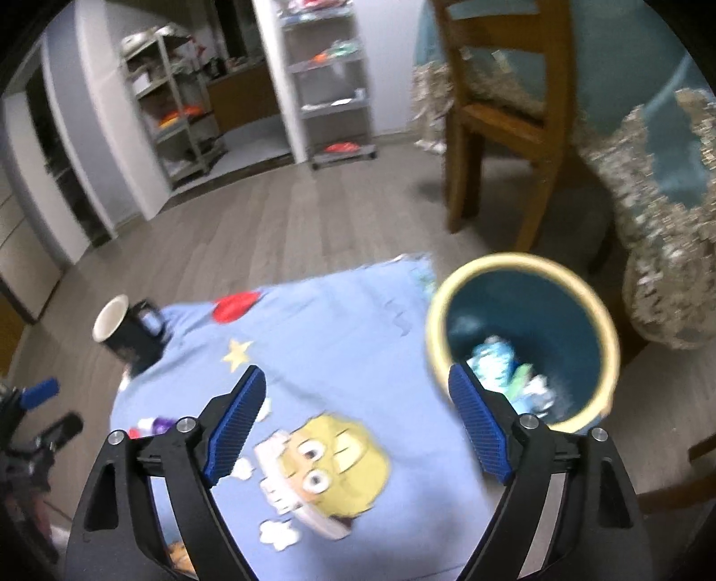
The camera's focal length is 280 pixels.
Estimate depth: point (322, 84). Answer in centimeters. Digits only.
108.6
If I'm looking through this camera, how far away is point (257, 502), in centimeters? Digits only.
22.2
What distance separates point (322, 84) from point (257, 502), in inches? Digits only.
61.5
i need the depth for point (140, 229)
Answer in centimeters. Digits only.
137.8
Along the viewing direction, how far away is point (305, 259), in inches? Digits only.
32.9
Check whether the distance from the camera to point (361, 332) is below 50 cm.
yes
